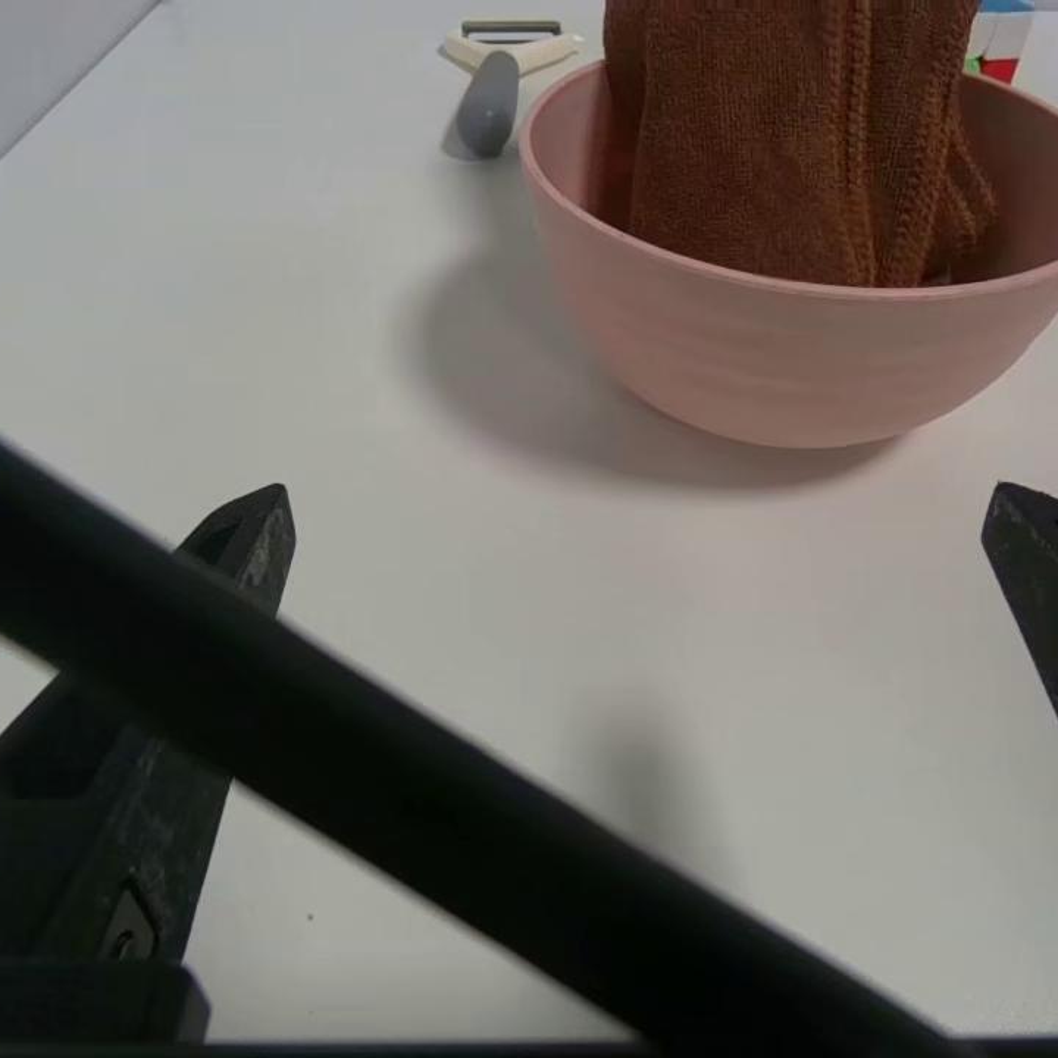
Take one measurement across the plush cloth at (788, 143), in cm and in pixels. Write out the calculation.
Real size ≈ 9.8 cm
Opposite edges: (612, 143), (966, 143)
Size in pixels = 966 − 612 = 354 px
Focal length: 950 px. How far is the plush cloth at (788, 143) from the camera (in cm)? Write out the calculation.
Distance = focal length × real size ÷ size in pixels = 950 × 9.8 ÷ 354 = 26.3 cm
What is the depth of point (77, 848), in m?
0.068
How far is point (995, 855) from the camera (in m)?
0.183
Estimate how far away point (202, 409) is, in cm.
28.0
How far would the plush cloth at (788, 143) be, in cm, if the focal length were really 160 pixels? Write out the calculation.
Distance = focal length × real size ÷ size in pixels = 160 × 9.8 ÷ 354 = 4.4 cm
